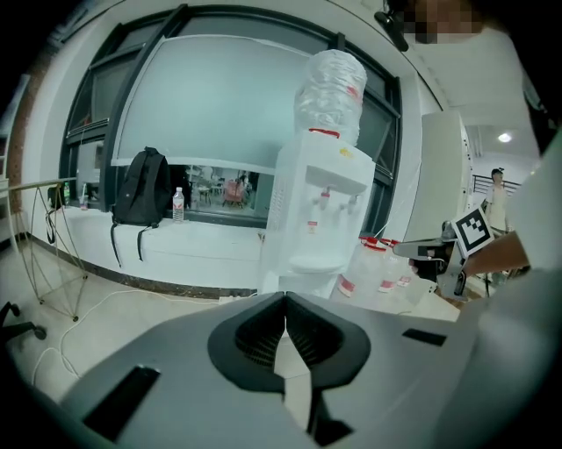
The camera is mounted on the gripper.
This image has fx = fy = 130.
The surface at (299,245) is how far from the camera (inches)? 17 inches or so.
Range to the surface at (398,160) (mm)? Depth: 1073 millimeters.
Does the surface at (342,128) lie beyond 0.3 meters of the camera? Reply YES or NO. YES
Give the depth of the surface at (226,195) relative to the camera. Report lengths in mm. About 916 millimeters.
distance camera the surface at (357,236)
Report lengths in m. About 0.46 meters from the camera.
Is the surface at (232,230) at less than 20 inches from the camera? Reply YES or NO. NO
